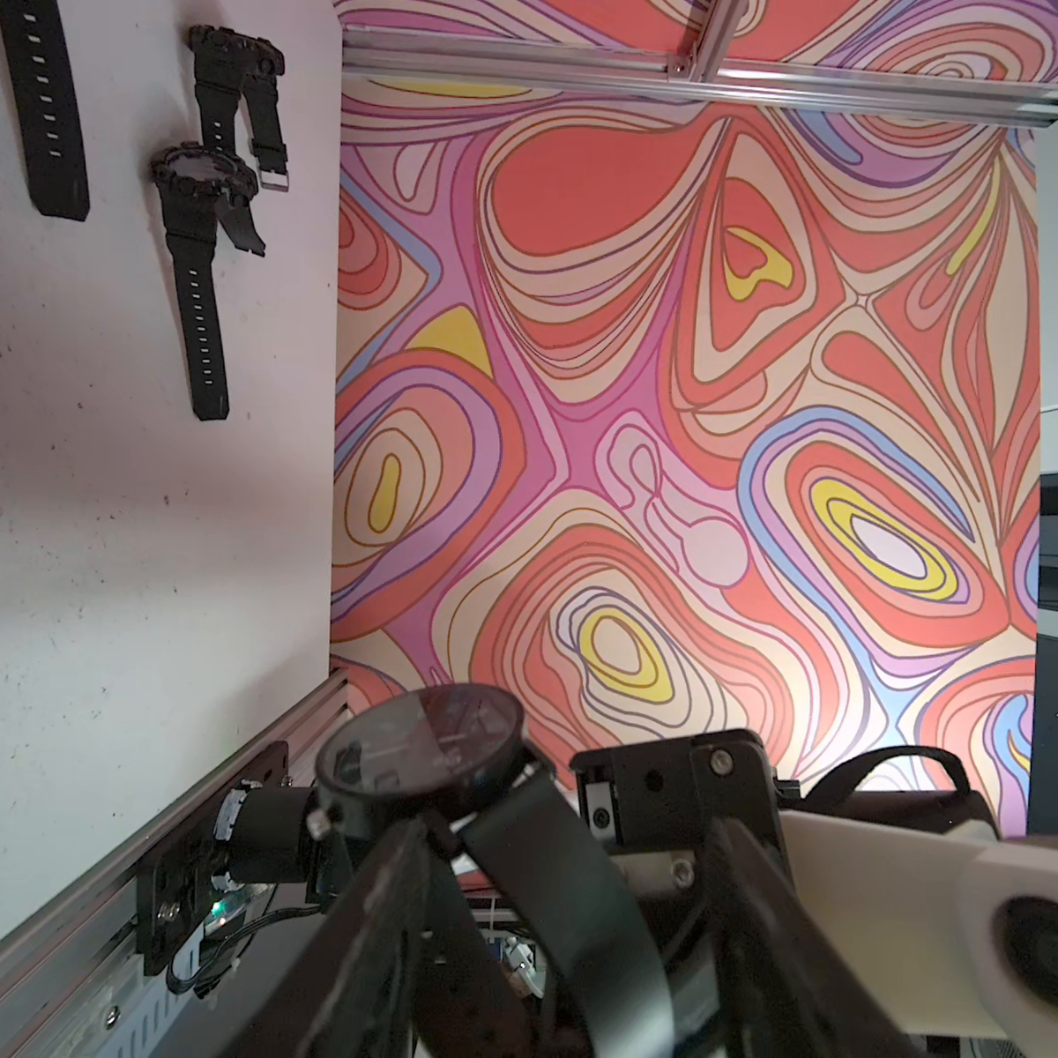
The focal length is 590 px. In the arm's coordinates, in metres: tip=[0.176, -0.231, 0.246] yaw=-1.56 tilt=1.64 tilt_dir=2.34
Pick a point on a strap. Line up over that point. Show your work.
Strap: pixel (555, 901)
Where the gripper would land: (563, 855)
Gap right in the image ≈ 0.001 m
Gap up in the image ≈ 0.006 m (as if seen from straight overhead; perspective puts the point's pixel below the landing spot)
Image right, in the arm's axes = (cos(yaw), sin(yaw)) = (cos(-1.56), sin(-1.56)) = (0.011, -1.000)
Image up, in the arm's axes = (-sin(yaw), cos(yaw)) = (1.000, 0.011)
Move = gap right × image right + gap up × image up = 0.001 × (0.011, -1.000) + 0.006 × (1.000, 0.011) = (0.006, -0.001) m
Goal = tip + move = (0.176, -0.231) + (0.006, -0.001) = (0.182, -0.232) m
Length of the move = √(0.006² + (-0.001)²) = 0.006 m
Lined up before the move (within 0.02 m)? 0.006 < 0.02, so yes
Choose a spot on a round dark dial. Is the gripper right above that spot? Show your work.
Round dark dial: pixel (424, 755)
Where the gripper would land: (563, 855)
Gap right in the image ≈ -0.008 m
Gap up in the image ≈ -0.014 m (as if seen from straight overhead; perspective puts the point's pixel above the landing spot)
Image right, in the arm's axes = (cos(yaw), sin(yaw)) = (cos(-1.56), sin(-1.56)) = (0.011, -1.000)
Image up, in the arm's axes = (-sin(yaw), cos(yaw)) = (1.000, 0.011)
Move = gap right × image right + gap up × image up = -0.008 × (0.011, -1.000) + (-0.014) × (1.000, 0.011) = (-0.014, 0.008) m
Goal = tip + move = (0.176, -0.231) + (-0.014, 0.008) = (0.162, -0.223) m
Length of the move = √((-0.014)² + 0.008²) = 0.016 m
Lined up (within 0.02 m)? 0.016 < 0.02, so yes
